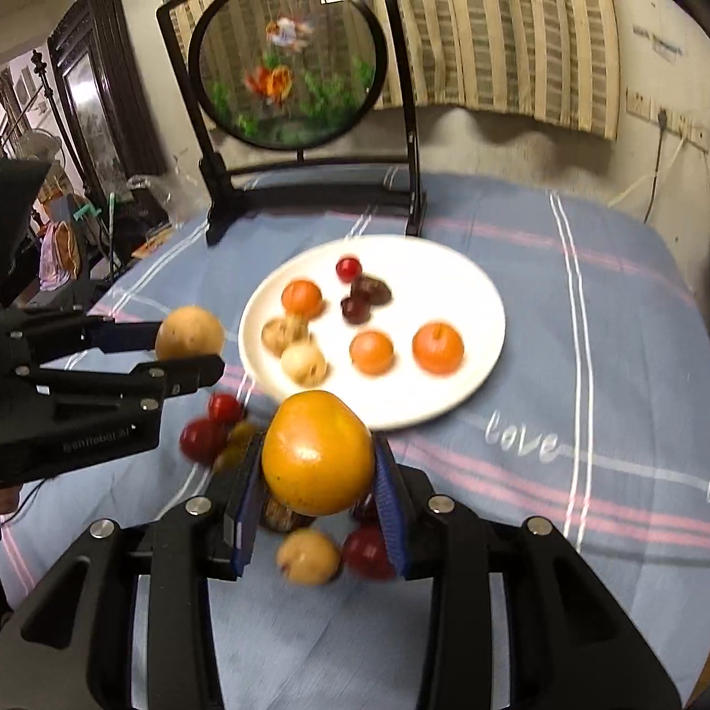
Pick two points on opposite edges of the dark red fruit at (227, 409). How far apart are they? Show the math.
Physical size ≈ 3.2 cm
Endpoints: (208, 403), (242, 415)
Apparent size = √((242 − 208)² + (415 − 403)²) = 36 px
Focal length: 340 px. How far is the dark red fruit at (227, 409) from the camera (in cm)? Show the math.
Distance from the camera = focal length × physical size ÷ apparent size = 340 × 3.2 ÷ 36 = 30.2 cm
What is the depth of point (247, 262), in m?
0.46
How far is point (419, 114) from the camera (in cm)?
81.5
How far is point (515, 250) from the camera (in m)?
0.36
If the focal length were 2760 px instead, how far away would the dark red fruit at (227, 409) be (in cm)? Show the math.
Distance from the camera = focal length × physical size ÷ apparent size = 2760 × 3.2 ÷ 36 = 245.3 cm
